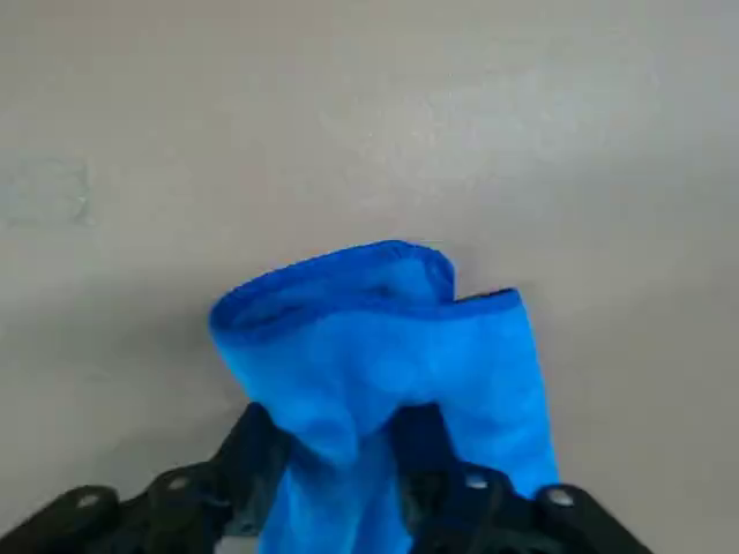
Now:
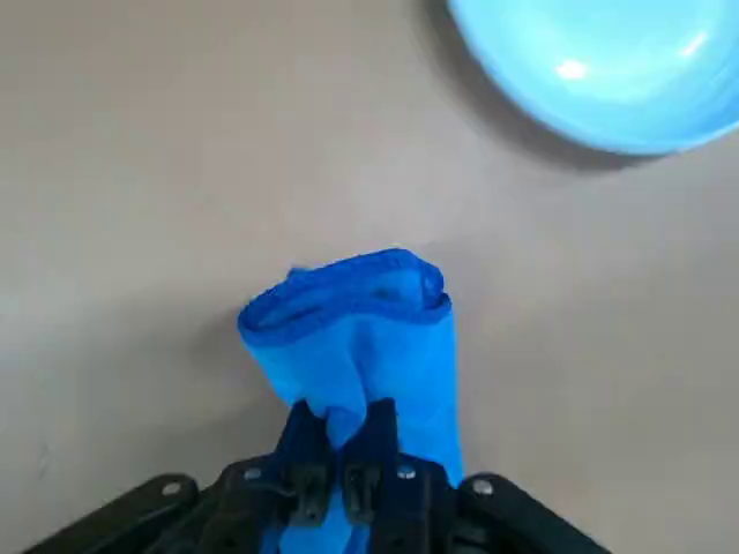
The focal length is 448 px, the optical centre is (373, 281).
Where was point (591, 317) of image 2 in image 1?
out of view
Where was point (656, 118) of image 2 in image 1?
out of view
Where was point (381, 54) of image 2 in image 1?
out of view
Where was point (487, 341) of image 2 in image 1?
[671, 81]
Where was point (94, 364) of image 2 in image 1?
[149, 64]
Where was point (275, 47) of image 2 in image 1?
out of view
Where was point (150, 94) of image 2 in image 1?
out of view
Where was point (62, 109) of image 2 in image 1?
out of view
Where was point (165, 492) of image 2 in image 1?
on the gripper
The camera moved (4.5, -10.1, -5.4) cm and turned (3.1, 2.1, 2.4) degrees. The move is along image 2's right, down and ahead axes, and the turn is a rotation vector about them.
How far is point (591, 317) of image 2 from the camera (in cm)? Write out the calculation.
Match in image 1: out of view, so can't triangulate
Depth ≈ 23.5 cm
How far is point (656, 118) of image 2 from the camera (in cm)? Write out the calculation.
Match in image 1: out of view, so can't triangulate
Depth ≈ 22.0 cm
